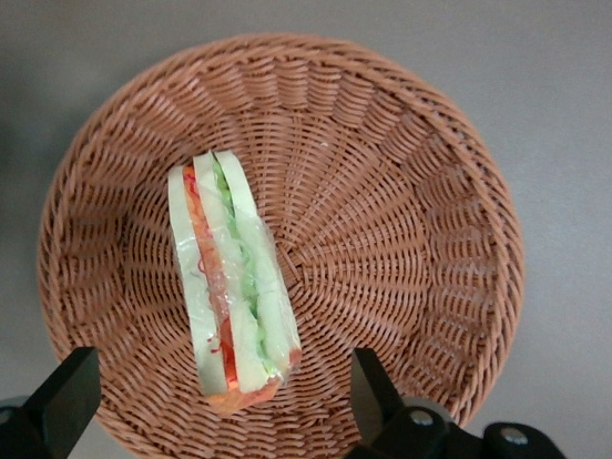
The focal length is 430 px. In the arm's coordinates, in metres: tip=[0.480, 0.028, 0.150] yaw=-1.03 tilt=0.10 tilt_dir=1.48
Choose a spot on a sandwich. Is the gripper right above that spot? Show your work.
Sandwich: pixel (230, 291)
Going straight down, the gripper lands at: (239, 322)
Error right in the picture ≈ -0.006 m
Error up in the picture ≈ 0.012 m
Picture right, in the arm's axes = (cos(yaw), sin(yaw)) = (cos(-1.03), sin(-1.03)) = (0.515, -0.857)
Picture up, in the arm's axes = (-sin(yaw), cos(yaw)) = (0.857, 0.515)
Move = error right × picture right + error up × picture up = -0.006 × (0.515, -0.857) + 0.012 × (0.857, 0.515) = (0.007, 0.011) m
Goal = tip + move = (0.480, 0.028) + (0.007, 0.011) = (0.487, 0.039) m
Distance to move = √(0.007² + 0.011²) = 0.013 m
Lined up (within 0.02 m)? 0.013 < 0.02, so yes
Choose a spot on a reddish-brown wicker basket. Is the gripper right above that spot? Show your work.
Reddish-brown wicker basket: pixel (401, 234)
Going straight down, the gripper lands at: (239, 322)
Error right in the picture ≈ 0.098 m
Error up in the picture ≈ 0.027 m
Picture right, in the arm's axes = (cos(yaw), sin(yaw)) = (cos(-1.03), sin(-1.03)) = (0.515, -0.857)
Picture up, in the arm's axes = (-sin(yaw), cos(yaw)) = (0.857, 0.515)
Move = error right × picture right + error up × picture up = 0.098 × (0.515, -0.857) + 0.027 × (0.857, 0.515) = (0.074, -0.070) m
Goal = tip + move = (0.480, 0.028) + (0.074, -0.070) = (0.554, -0.042) m
Distance to move = √(0.074² + (-0.070)²) = 0.102 m
Lined up (within 0.02 m)? 0.102 ≥ 0.02, so no
